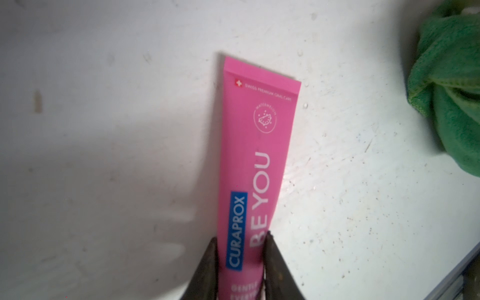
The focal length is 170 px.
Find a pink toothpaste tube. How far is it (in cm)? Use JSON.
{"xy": [259, 145], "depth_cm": 8.4}
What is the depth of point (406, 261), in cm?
16.7
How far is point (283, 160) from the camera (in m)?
0.095
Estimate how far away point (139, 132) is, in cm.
7.4
